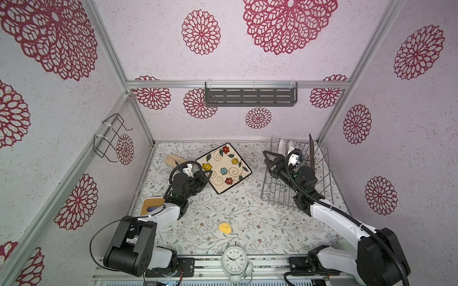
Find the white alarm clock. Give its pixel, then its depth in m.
(234, 262), 0.734 m
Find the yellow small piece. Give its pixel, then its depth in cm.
(225, 227), 84.3 cm
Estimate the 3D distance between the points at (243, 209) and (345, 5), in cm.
98.8
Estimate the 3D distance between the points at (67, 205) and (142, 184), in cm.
42.7
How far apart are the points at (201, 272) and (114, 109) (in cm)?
84.9
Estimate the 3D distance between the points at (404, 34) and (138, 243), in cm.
114.8
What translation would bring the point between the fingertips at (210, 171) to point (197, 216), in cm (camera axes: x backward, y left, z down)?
-3.9, 7.1, 23.2
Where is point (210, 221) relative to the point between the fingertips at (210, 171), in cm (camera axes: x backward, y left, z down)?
-2.4, 0.5, 25.2
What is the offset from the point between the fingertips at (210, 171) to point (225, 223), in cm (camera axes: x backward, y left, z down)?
0.5, -7.2, 25.3
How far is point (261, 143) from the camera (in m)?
1.232
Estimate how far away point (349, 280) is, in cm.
74.0
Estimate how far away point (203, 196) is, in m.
0.977
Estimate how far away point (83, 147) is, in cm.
68.6
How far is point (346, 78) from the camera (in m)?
0.947
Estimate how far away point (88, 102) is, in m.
0.711
